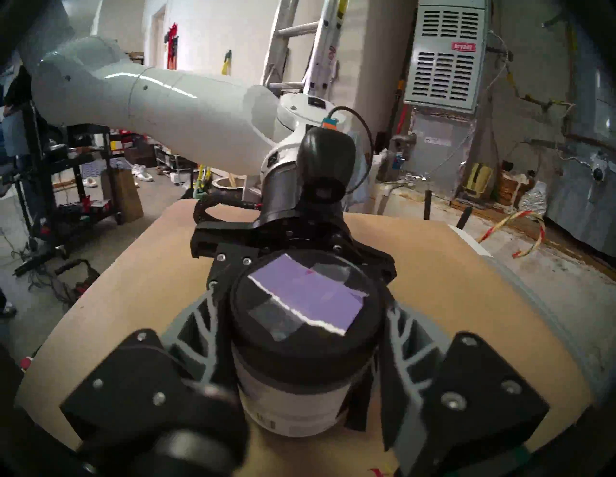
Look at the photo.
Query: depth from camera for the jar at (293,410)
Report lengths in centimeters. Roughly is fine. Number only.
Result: 9
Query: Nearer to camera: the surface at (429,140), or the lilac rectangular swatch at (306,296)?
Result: lilac rectangular swatch at (306,296)
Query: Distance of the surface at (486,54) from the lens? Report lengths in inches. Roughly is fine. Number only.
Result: 33
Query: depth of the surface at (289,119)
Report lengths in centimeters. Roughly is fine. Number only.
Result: 22
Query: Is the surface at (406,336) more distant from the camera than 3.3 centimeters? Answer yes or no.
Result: Yes.
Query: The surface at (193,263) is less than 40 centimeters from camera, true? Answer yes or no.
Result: Yes.
